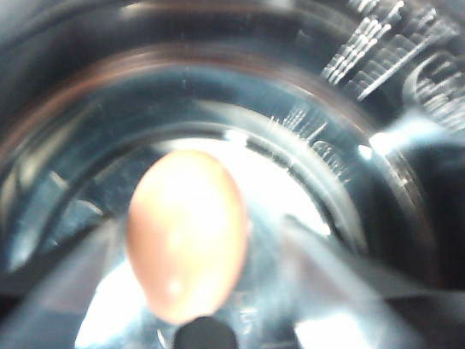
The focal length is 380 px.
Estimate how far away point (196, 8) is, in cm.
13.6
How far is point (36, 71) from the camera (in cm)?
14.0
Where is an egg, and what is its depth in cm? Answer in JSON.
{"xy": [187, 221], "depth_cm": 11.3}
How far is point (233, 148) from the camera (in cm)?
19.3
